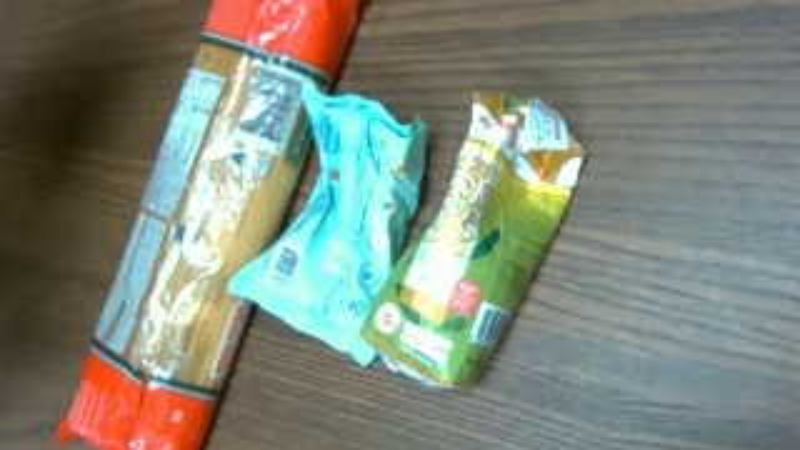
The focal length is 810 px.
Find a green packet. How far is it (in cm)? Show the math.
Pixel: (451, 298)
Edge pixels: (411, 374), (544, 105)
Apparent span = √((544 - 411)² + (374 - 105)²) = 300 px
True span ≈ 13.9 cm
Distance = focal length · true span / apparent span = 810 · 13.9 / 300 = 37.5 cm
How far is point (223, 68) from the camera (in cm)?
43.3
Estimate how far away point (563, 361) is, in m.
0.393
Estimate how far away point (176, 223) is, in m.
0.430
